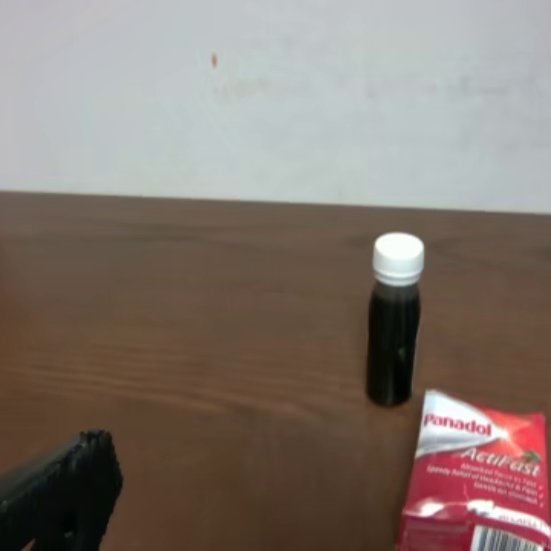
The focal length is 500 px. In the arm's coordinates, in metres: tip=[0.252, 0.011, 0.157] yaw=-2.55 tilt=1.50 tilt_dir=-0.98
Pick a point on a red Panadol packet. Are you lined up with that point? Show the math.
Red Panadol packet: pixel (476, 510)
Spot straight below the gripper: below the picture
Gap right in the picture ~ 0.067 m
Gap up in the picture ~ 0.080 m
Picture right, in the arm's axes = (cos(yaw), sin(yaw)) = (cos(-2.55), sin(-2.55)) = (-0.830, -0.558)
Picture up, in the arm's axes = (-sin(yaw), cos(yaw)) = (0.558, -0.830)
Move = gap right * picture right + gap up * picture up = 0.067 * (-0.830, -0.558) + 0.080 * (0.558, -0.830) = (-0.011, -0.104) m
Target = tip + move = (0.252, 0.011) + (-0.011, -0.104) = (0.241, -0.093) m
Length of the move = sqrt((-0.011)**2 + (-0.104)**2) = 0.105 m
Lined up (within 0.02 m)? 0.105 >= 0.02, so no
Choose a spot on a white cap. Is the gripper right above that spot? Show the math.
White cap: pixel (397, 253)
Spot straight below the gripper: below the picture
Gap right in the picture ~ 0.033 m
Gap up in the picture ~ 0.187 m
Picture right, in the arm's axes = (cos(yaw), sin(yaw)) = (cos(-2.55), sin(-2.55)) = (-0.830, -0.558)
Picture up, in the arm's axes = (-sin(yaw), cos(yaw)) = (0.558, -0.830)
Move = gap right * picture right + gap up * picture up = 0.033 * (-0.830, -0.558) + 0.187 * (0.558, -0.830) = (0.077, -0.174) m
Target = tip + move = (0.252, 0.011) + (0.077, -0.174) = (0.329, -0.163) m
Length of the move = sqrt(0.077**2 + (-0.174)**2) = 0.190 m
Lined up (within 0.02 m)? 0.190 >= 0.02, so no
